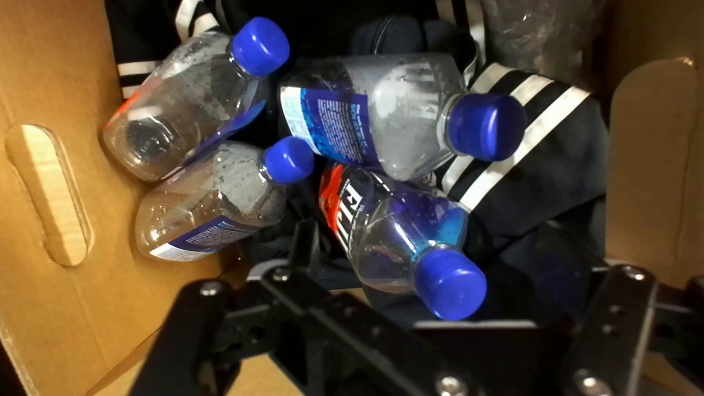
Between pixel <103, 310> and the bottle at <385, 231>, the one that comes first in depth is the bottle at <385, 231>.
As far as I can tell, pixel <39, 205> is 28.4 centimeters from the camera.
The bottle at <385, 231> and pixel <275, 358> sit about 12.0 centimeters from each other.
Pixel <534, 101> and pixel <103, 310> are 35.6 centimeters apart.
Pixel <276, 334> is at a depth of 11.7 centimeters.
Looking through the camera, pixel <106, 108> is about 34.3 centimeters away.
The camera depth at pixel <275, 358> is 11.5 centimeters.
Depth-wise, pixel <534, 101> exceeds pixel <529, 358> by 13.1 centimeters.
